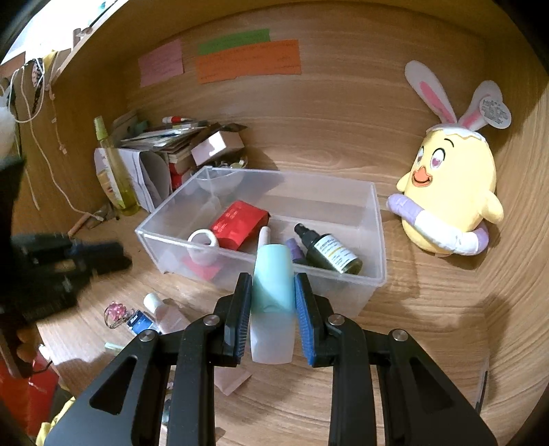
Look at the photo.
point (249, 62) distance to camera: 28 centimetres
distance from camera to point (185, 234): 29 centimetres
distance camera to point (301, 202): 31 centimetres
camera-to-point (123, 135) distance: 37 centimetres
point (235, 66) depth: 29 centimetres
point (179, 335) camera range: 7 centimetres
